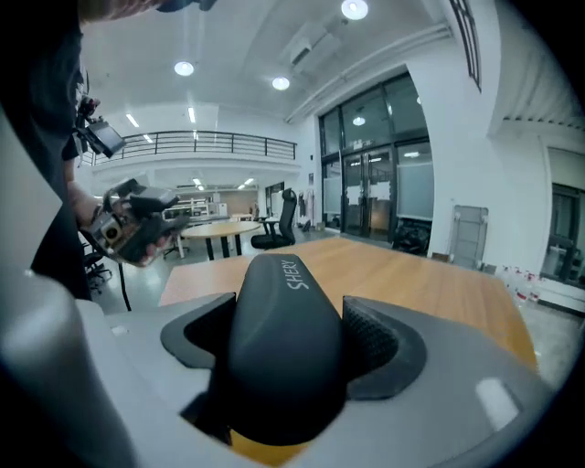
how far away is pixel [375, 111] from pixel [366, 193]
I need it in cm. The distance is about 226.3 centimeters.
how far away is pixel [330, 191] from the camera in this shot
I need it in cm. About 438.0 centimeters from the camera.
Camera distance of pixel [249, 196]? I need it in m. Around 6.067 meters.
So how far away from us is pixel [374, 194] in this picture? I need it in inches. The depth is 121.5 inches.
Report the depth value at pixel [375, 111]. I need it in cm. 258.9 centimeters from the camera.
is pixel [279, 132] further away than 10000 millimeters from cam No.
